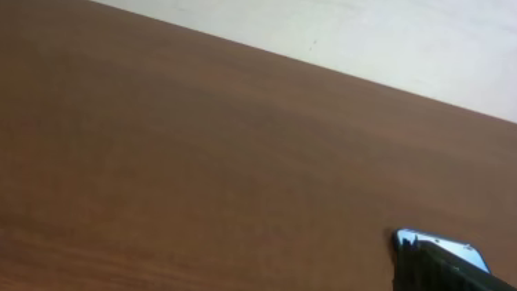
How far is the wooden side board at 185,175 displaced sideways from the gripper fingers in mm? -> left by 12
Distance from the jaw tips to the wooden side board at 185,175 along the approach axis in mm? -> 235
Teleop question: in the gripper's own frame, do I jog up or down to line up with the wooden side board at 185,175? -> down
